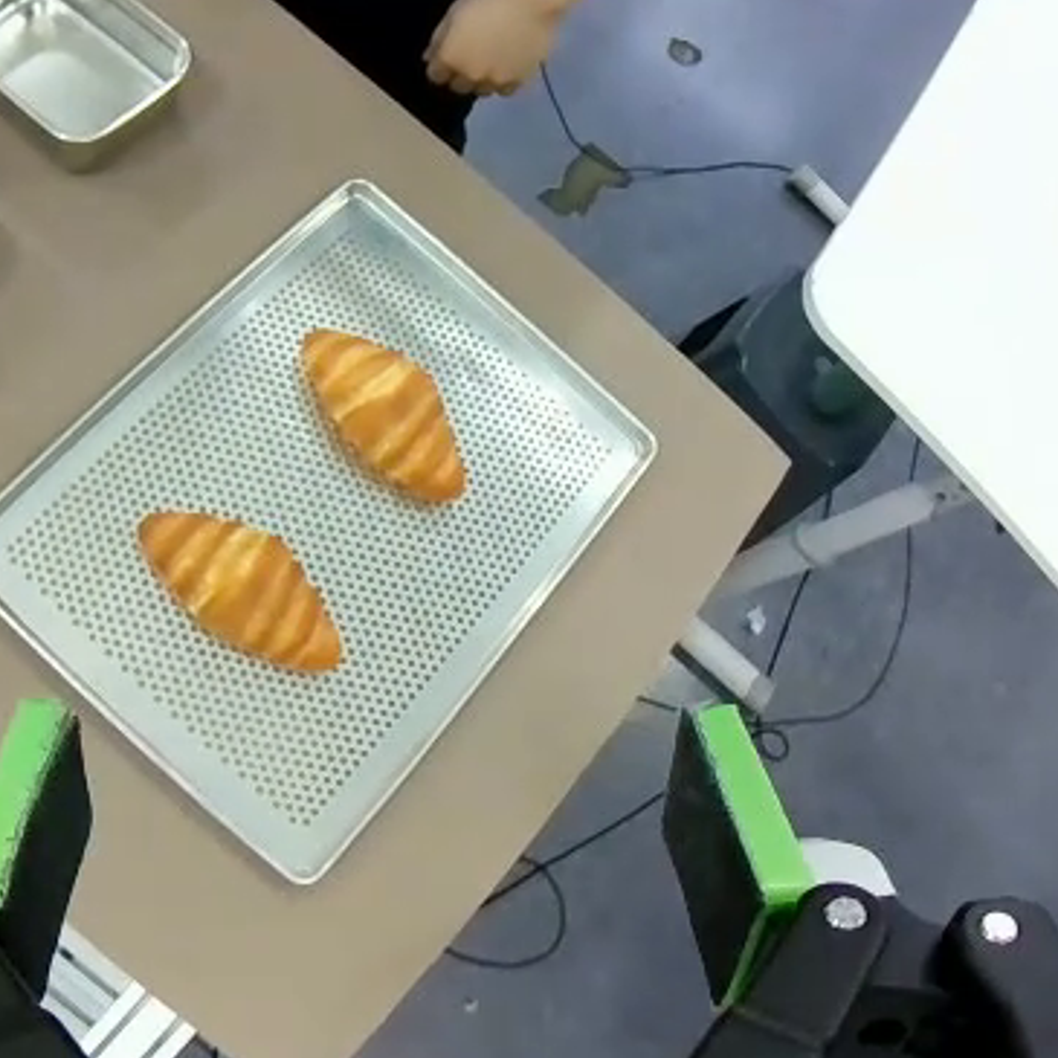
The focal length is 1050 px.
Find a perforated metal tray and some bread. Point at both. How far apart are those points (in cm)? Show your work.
Perforated metal tray: pixel (291, 757), depth ~ 63.1 cm
Bread: pixel (233, 578), depth ~ 61.4 cm
Gap in the image plane ~ 12.1 cm
Depth gap = 63.1 - 61.4 = 1.7 cm
Distance = sqrt(gap in the image plane**2 + depth gap**2) = sqrt(12.1**2 + 1.7**2) = 12.2 cm
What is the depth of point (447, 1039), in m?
1.404
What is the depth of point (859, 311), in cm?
87.4
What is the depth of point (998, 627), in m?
1.863
